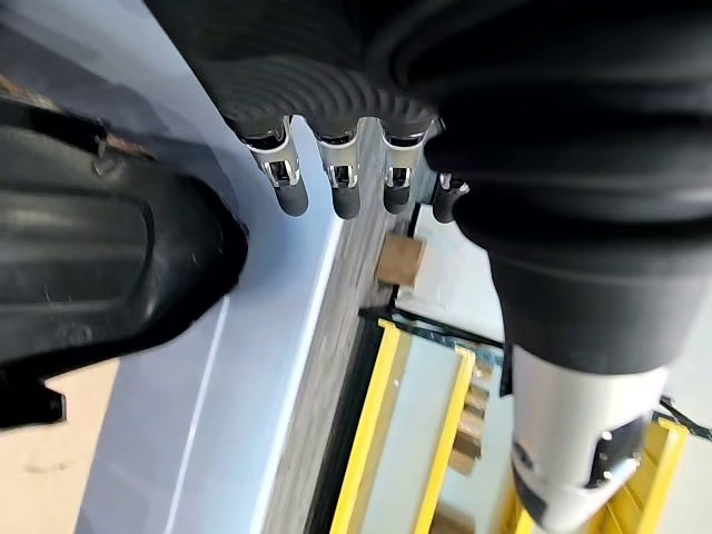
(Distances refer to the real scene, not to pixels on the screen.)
Q1. The spot at pixel (432, 100) and the spot at pixel (399, 159): distance?
A1. 3.4 inches

Q2. what depth is the spot at pixel (270, 46) at
A2. 2.5 inches

Q3. Where along the depth axis is the spot at pixel (398, 398), counting from the camera?
A3. 46.1 inches

Q4. What's nearer the camera in this picture, the spot at pixel (396, 135) or the spot at pixel (520, 292)?
A4. The spot at pixel (520, 292)

